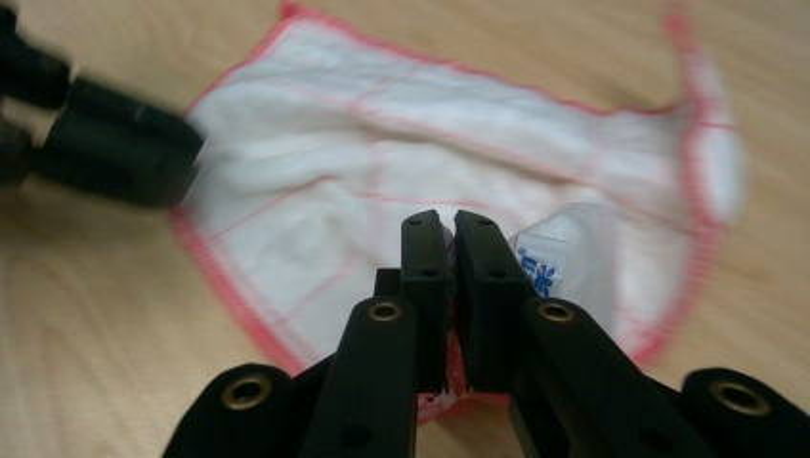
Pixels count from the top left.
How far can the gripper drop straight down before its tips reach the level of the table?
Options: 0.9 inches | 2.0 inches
2.0 inches
